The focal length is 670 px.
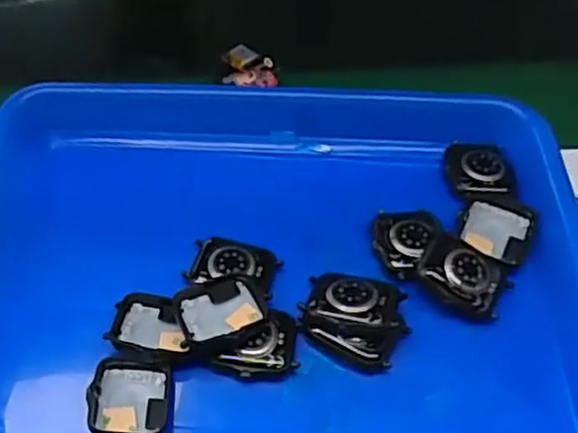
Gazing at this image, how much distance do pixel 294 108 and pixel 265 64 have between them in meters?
0.072

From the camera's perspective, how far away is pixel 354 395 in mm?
322

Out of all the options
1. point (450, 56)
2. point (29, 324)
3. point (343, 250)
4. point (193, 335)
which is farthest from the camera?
point (450, 56)

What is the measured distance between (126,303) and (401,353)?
0.452 ft

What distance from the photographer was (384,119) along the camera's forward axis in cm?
43.5

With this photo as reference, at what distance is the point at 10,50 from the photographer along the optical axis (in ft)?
3.274

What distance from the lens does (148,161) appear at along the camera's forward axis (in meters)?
0.407

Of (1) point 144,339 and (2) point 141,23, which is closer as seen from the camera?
(1) point 144,339

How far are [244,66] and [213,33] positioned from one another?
0.648 metres

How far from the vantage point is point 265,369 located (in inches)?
12.47

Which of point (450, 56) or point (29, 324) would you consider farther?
point (450, 56)

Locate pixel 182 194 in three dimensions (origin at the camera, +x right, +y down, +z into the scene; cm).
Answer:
(-6.7, -1.4, 41.5)

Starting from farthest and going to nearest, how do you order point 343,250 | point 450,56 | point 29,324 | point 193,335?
point 450,56 > point 343,250 > point 29,324 > point 193,335

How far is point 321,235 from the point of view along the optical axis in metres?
0.392

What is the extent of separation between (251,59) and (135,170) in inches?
5.43

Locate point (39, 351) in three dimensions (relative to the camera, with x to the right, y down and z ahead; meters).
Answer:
(-0.133, 0.073, 0.342)

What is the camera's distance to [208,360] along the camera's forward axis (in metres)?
0.316

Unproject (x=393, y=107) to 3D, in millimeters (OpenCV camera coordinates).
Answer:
(62, -67, 434)

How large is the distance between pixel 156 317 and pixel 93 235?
80 millimetres

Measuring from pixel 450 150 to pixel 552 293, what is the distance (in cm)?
10.7

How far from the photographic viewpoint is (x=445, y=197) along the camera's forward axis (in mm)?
397

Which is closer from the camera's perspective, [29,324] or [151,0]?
[29,324]

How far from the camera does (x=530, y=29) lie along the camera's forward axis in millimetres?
1061
